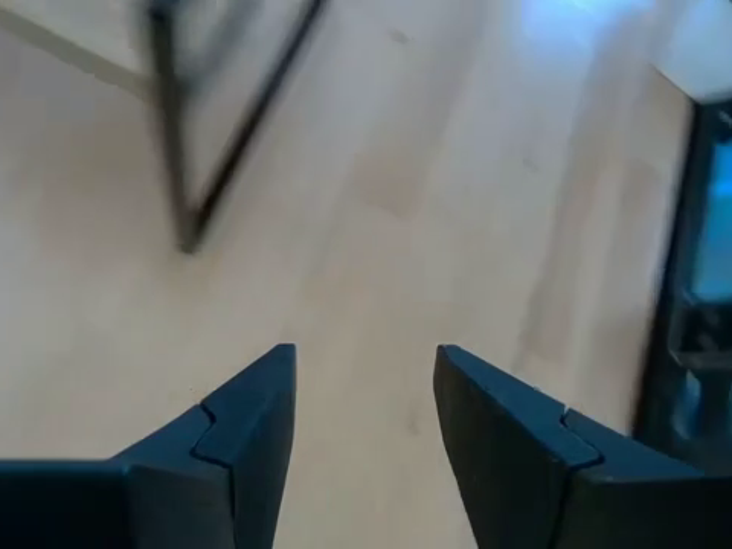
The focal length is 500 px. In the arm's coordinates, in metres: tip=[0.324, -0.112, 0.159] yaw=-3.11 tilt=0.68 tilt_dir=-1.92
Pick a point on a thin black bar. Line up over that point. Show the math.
Thin black bar: at (244, 131)
Going straight down, the gripper lands at: (250, 397)
Gap right in the image ≈ -0.009 m
Gap up in the image ≈ 0.154 m
Image right, in the arm's axes = (cos(yaw), sin(yaw)) = (cos(-3.11), sin(-3.11)) = (-1.000, -0.032)
Image up, in the arm's axes = (-sin(yaw), cos(yaw)) = (0.032, -1.000)
Move = gap right × image right + gap up × image up = -0.009 × (-1.000, -0.032) + 0.154 × (0.032, -1.000) = (0.014, -0.154) m
Target = tip + move = (0.324, -0.112) + (0.014, -0.154) = (0.338, -0.266) m
Distance to move = √(0.014² + (-0.154)²) = 0.155 m
Already lined up (within 0.02 m)? 0.155 ≥ 0.02, so no
